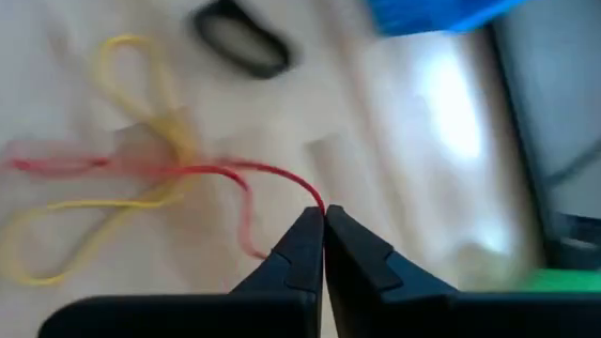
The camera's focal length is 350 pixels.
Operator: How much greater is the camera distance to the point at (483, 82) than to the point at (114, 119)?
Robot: ~12.2 cm
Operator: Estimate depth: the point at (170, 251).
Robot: ~17.4 cm
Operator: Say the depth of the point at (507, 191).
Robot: ~29.9 cm
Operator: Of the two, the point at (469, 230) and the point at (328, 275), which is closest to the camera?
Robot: the point at (328, 275)
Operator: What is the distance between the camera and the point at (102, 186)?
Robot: ~15.9 cm
